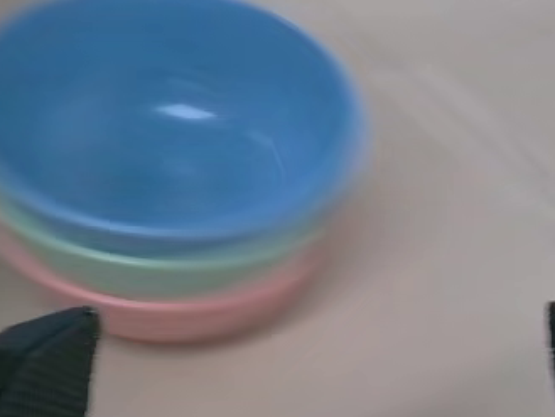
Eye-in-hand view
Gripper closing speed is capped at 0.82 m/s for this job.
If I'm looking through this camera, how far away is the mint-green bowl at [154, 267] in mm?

209

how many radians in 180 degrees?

π, about 3.14 rad

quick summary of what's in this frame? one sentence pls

A slightly blurry view of three stacked bowls, blue on top of green on top of pink, on a pale beige surface with dark gripper tips at the edges.

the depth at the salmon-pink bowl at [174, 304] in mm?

222

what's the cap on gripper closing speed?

0.82 m/s

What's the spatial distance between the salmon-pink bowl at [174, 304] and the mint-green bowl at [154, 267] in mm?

20

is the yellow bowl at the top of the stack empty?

The top bowl is blue, not yellow, and it looks empty.

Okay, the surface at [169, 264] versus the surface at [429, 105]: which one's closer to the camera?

surface at [169, 264]

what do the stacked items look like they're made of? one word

Plastic

